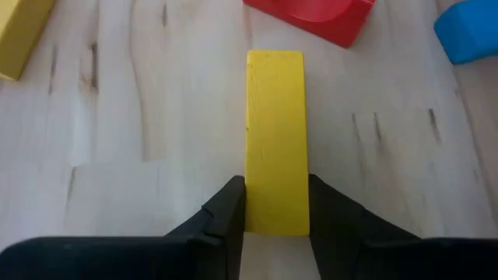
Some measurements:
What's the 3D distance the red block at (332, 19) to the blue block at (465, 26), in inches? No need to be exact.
Approximately 2 inches.

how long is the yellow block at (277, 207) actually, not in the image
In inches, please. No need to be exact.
About 3 inches.

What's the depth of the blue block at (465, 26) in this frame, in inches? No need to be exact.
Maybe 4 inches.

